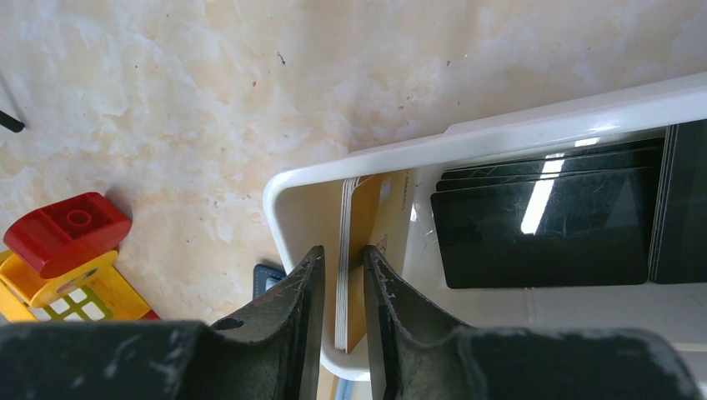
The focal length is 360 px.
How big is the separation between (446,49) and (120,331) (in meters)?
0.160

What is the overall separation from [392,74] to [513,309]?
12.6 centimetres

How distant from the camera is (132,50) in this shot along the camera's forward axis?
0.704ft

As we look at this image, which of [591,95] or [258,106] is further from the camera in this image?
[258,106]

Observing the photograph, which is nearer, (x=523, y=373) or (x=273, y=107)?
(x=523, y=373)

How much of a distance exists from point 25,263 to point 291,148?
20.6cm

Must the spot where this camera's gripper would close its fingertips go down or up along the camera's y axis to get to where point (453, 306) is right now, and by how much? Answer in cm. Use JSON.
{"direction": "down", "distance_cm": 3.3}

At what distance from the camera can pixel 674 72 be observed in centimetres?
13.3

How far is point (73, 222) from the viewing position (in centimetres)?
23.8

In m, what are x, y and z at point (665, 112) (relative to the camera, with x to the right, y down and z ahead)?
(0.078, -0.023, 0.090)

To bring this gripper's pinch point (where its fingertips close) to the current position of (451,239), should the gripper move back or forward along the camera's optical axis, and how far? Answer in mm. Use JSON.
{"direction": "forward", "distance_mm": 29}

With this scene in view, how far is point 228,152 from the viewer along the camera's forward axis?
0.217 metres

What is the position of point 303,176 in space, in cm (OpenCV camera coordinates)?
(-1.8, -0.9, 12.6)

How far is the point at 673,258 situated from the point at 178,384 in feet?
0.624

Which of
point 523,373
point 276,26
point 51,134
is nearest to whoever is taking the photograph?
point 523,373

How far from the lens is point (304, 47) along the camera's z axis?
0.584 feet

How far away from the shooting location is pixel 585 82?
144 mm

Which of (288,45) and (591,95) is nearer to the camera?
(591,95)

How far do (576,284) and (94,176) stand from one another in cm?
32.1

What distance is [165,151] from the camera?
0.234 meters

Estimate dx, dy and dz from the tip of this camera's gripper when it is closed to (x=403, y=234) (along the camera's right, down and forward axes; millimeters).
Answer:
(29, -4, 34)

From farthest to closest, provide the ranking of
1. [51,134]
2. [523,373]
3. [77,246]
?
1. [51,134]
2. [77,246]
3. [523,373]

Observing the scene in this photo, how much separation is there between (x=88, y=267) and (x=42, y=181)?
0.091 metres

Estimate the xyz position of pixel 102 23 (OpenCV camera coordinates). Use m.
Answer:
(-0.152, -0.108, 0.215)

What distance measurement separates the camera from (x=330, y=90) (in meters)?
0.182

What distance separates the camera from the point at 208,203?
0.238m

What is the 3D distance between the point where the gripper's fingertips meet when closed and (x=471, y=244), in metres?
0.067
